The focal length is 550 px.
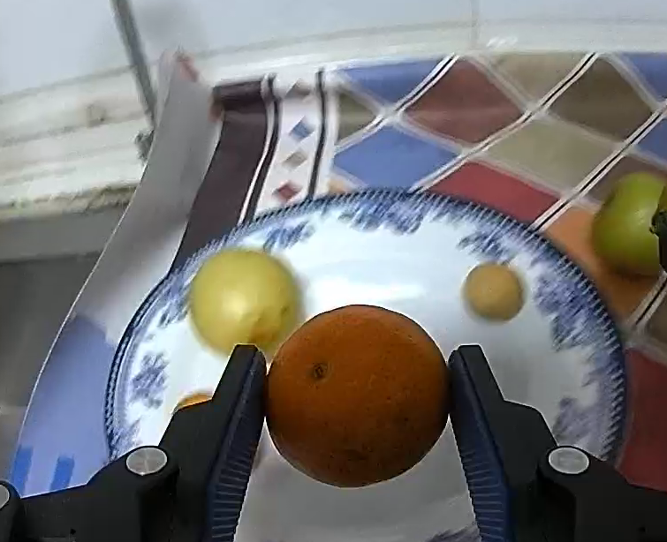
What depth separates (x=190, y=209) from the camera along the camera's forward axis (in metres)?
0.333

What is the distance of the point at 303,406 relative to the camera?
0.108 meters

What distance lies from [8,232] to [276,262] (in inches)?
11.14

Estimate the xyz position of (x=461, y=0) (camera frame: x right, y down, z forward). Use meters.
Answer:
(0.093, -0.195, 0.351)

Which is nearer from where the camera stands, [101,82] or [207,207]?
[207,207]

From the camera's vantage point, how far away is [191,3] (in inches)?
13.91

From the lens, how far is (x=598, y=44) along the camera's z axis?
0.356 metres

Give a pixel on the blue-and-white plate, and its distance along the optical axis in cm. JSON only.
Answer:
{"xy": [584, 328], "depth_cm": 21.4}

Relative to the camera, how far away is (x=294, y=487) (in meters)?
0.191

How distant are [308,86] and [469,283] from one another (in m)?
0.205

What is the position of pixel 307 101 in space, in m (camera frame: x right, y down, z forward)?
(-0.019, -0.122, 0.378)

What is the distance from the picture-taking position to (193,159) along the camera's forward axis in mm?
343

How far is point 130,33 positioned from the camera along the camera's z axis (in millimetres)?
277

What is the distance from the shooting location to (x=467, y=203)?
0.924ft

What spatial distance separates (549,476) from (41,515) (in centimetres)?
7.9

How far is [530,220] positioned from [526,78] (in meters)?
0.138

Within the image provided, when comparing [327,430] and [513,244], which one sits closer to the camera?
[327,430]

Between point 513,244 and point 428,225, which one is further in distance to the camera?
point 428,225

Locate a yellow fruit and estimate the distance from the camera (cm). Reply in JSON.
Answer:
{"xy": [246, 297], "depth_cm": 21.2}

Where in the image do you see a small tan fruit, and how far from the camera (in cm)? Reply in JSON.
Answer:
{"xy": [493, 290], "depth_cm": 22.5}
